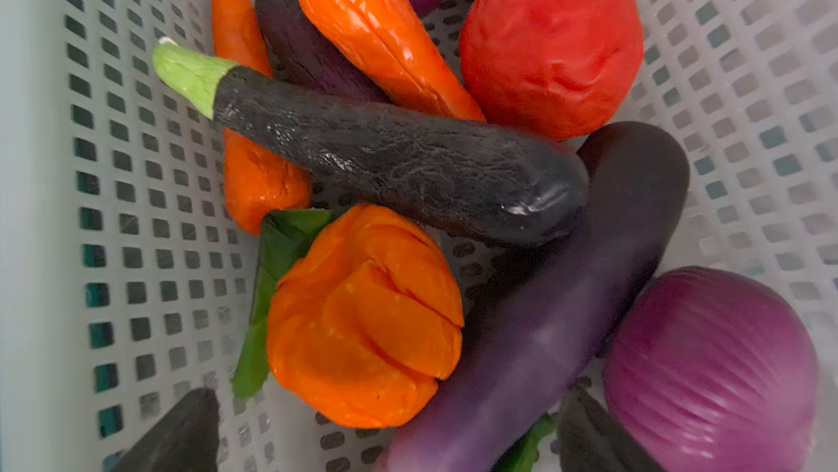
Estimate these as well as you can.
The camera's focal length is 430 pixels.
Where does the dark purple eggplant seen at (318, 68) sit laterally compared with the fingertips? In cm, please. 2.8 cm to the left.
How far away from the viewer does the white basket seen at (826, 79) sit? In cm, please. 14.3 cm.
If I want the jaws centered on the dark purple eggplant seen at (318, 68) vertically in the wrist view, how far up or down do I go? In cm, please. 4.1 cm up.
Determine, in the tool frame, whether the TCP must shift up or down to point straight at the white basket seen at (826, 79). Up.
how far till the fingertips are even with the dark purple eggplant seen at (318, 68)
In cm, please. 12.7 cm.
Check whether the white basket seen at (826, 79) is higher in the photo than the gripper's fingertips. Yes.
